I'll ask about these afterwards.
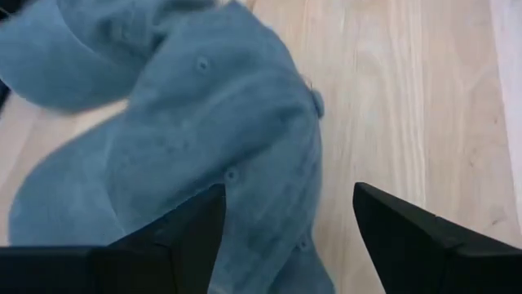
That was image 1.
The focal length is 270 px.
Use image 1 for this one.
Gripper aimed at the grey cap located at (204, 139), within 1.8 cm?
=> no
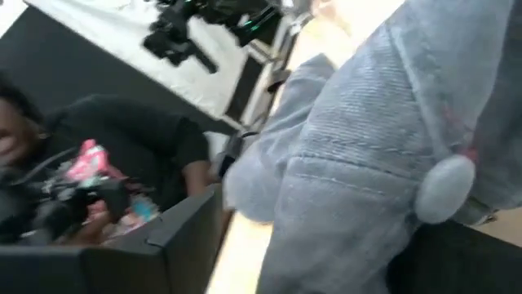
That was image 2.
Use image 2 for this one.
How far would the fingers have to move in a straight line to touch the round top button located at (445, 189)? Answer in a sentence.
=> The gap from the gripper tips to the round top button located at (445, 189) is around 5.8 cm.
